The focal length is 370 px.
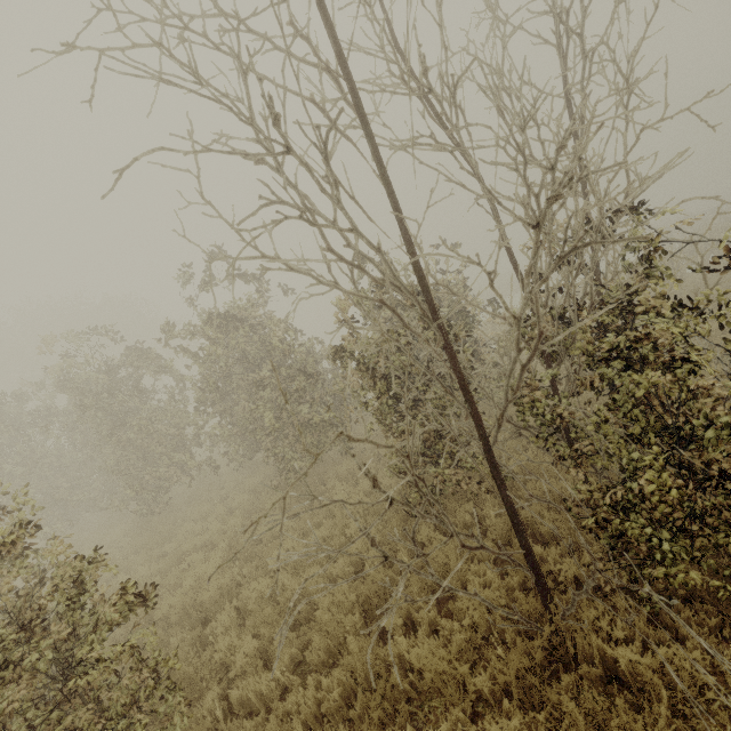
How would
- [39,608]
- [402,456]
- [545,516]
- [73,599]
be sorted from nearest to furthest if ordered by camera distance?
[402,456], [39,608], [73,599], [545,516]

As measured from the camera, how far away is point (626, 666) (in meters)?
3.54

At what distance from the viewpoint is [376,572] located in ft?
20.1

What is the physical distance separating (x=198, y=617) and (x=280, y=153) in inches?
321

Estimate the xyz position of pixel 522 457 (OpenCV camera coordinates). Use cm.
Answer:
(307, 180, 714)

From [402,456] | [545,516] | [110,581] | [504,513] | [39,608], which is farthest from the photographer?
[110,581]

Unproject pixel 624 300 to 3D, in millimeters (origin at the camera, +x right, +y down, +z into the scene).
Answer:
(2834, -707, 4004)

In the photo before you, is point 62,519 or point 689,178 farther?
point 689,178

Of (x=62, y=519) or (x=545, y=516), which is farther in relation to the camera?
(x=62, y=519)

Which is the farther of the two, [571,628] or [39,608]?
[571,628]

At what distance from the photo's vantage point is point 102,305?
31.8m

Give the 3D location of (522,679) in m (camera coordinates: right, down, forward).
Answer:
(1.75, 3.48, 4.06)

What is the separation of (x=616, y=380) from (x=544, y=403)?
1.47m

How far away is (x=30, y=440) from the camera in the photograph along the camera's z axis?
1284 centimetres

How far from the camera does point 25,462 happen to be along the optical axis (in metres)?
12.9

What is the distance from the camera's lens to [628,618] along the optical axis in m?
2.56

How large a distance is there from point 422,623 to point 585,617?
2020mm

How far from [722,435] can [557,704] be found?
10.2 ft

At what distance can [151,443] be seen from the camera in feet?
42.4

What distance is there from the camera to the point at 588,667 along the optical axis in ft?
11.9

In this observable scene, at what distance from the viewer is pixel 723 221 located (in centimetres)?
2288
